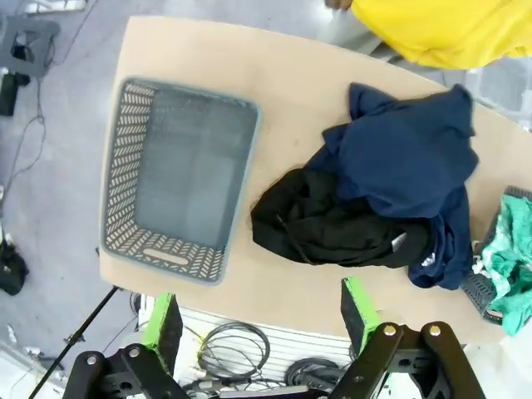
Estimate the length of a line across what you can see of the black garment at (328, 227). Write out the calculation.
True size ≈ 29.5 cm
Opposite edges: (262, 194), (405, 265)
Apparent size = √((405 − 262)² + (265 − 194)²) = 160 px
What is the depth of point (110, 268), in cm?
62.4
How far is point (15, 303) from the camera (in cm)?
182.7
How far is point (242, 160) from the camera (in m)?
0.54
